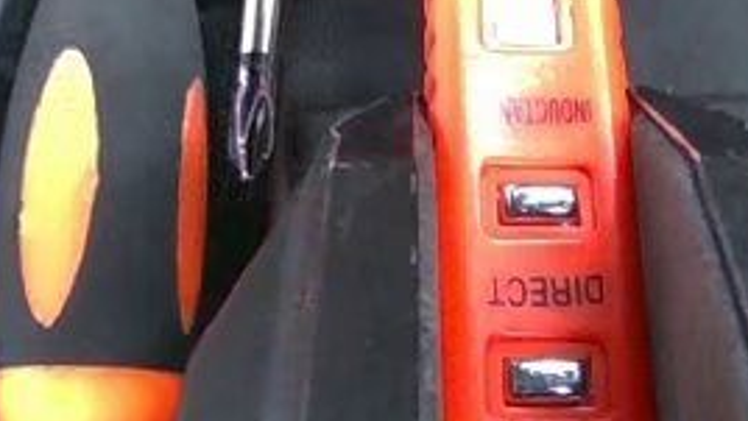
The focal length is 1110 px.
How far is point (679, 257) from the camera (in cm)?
7.6
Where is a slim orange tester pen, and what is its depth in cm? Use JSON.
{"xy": [531, 71], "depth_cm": 9.3}
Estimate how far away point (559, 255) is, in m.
0.09
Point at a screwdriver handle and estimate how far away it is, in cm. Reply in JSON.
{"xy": [101, 207], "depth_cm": 12.2}
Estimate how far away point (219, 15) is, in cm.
14.2
